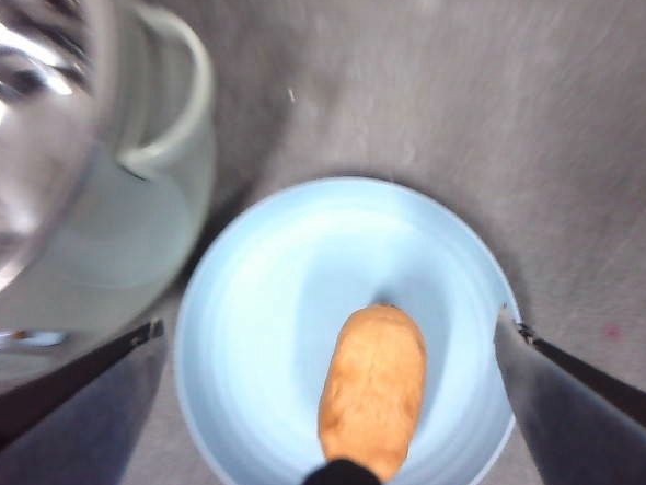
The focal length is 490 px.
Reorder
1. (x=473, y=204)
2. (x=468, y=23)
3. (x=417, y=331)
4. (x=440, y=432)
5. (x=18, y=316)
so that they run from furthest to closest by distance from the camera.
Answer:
1. (x=468, y=23)
2. (x=473, y=204)
3. (x=440, y=432)
4. (x=417, y=331)
5. (x=18, y=316)

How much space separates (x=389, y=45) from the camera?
341 millimetres

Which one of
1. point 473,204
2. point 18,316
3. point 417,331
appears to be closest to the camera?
point 18,316

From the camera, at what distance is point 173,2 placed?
1.221ft

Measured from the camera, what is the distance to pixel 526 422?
0.378 ft

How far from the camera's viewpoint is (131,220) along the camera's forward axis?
0.243 meters

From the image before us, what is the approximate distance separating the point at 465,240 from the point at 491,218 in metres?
0.034

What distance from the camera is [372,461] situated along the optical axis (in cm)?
24.6

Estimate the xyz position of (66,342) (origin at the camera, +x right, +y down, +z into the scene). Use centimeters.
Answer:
(-13.5, 5.3, 26.5)

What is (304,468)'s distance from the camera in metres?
0.294

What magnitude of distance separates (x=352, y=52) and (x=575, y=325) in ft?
0.755

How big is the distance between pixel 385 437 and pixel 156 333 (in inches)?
6.39

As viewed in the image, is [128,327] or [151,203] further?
[128,327]

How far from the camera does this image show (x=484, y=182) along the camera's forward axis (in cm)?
31.5

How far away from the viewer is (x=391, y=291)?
0.307m

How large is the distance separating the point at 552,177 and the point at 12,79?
0.358 metres

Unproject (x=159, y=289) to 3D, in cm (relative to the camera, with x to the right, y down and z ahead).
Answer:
(-9.9, 2.8, 30.1)

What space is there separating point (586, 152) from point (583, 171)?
0.041ft

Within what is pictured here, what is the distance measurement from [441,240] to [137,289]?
0.590 feet

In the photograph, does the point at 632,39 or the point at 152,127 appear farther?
the point at 632,39

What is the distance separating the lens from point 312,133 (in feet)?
1.108

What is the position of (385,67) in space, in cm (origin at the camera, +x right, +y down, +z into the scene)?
(4.3, -12.1, 33.8)
